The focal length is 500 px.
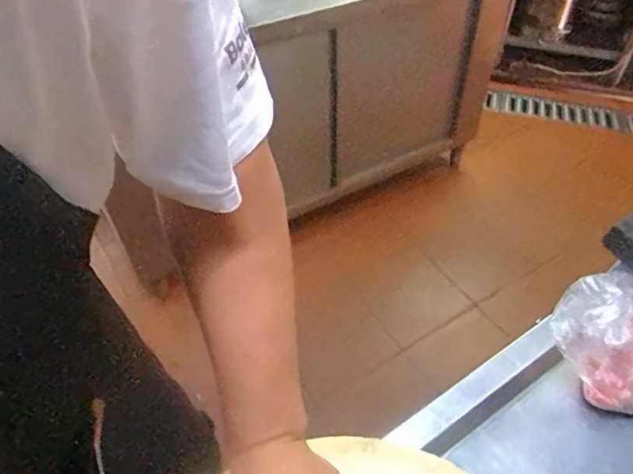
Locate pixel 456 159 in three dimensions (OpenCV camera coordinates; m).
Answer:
(0.532, -0.295, 1.850)

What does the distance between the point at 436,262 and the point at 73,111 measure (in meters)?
1.489

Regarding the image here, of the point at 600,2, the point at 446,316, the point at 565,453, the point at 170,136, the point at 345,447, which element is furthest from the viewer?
the point at 600,2

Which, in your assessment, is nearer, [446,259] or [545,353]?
[545,353]

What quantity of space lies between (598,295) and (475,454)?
0.205 metres

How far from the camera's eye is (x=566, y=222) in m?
1.739

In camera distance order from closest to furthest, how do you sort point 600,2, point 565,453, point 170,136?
point 170,136 → point 565,453 → point 600,2

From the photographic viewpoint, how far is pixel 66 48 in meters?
0.209

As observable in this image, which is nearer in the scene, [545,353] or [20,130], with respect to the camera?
[20,130]

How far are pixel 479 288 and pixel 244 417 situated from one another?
1352 mm

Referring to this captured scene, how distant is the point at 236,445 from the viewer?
1.155 feet

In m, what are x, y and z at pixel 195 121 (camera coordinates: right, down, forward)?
(-0.066, -0.063, 0.276)

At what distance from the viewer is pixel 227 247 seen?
13.83 inches

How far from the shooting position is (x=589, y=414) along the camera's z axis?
498 mm

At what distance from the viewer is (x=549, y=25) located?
2.125 meters

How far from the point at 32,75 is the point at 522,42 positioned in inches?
91.31

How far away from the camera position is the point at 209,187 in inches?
12.13

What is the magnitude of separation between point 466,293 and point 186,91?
1.426 m

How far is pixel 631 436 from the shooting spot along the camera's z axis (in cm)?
48.0

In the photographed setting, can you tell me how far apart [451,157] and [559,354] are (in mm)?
1432

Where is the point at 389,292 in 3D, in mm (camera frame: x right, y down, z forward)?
(233, 177, 1551)

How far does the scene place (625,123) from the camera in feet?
7.243
